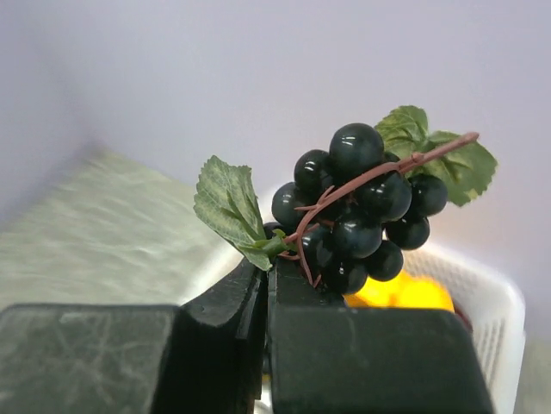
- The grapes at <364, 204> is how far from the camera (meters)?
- 0.126 meters
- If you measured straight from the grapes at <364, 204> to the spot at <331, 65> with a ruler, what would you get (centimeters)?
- 24.4 centimeters
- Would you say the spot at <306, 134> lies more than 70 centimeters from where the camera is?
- No
